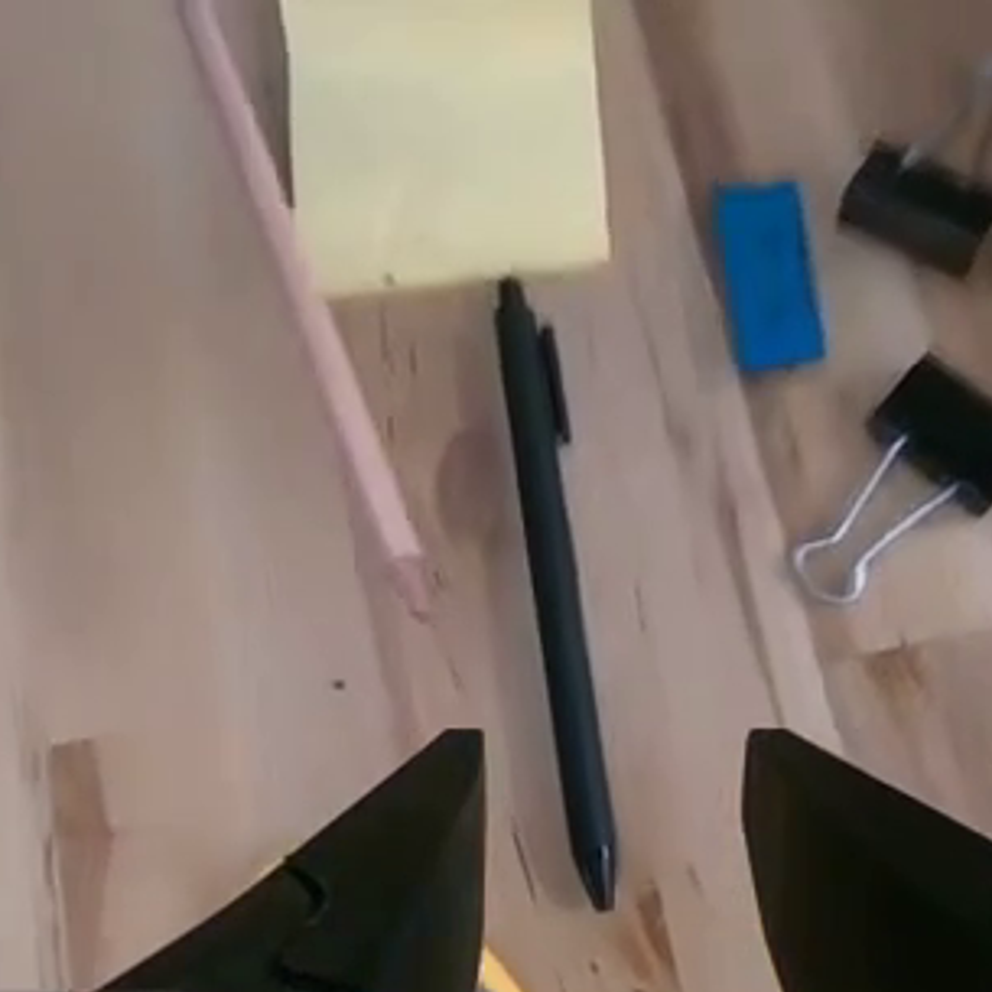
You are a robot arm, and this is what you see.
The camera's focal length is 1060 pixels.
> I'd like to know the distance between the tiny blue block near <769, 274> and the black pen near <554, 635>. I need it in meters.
Roughly 0.096 meters in a straight line.
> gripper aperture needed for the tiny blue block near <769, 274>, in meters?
Roughly 0.022 meters.
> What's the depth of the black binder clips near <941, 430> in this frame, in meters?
I'd estimate 0.224 meters.
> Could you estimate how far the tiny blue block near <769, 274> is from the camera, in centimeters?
Somewhere near 24.1 centimeters.
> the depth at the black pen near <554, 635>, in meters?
Roughly 0.229 meters from the viewpoint.
